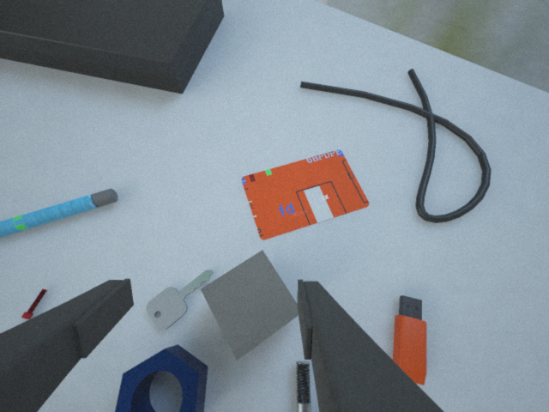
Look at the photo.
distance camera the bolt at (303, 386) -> 13.5 cm
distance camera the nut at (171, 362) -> 12.8 cm
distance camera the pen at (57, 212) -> 17.2 cm
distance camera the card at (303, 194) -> 19.0 cm
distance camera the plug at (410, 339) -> 14.3 cm
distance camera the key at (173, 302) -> 15.6 cm
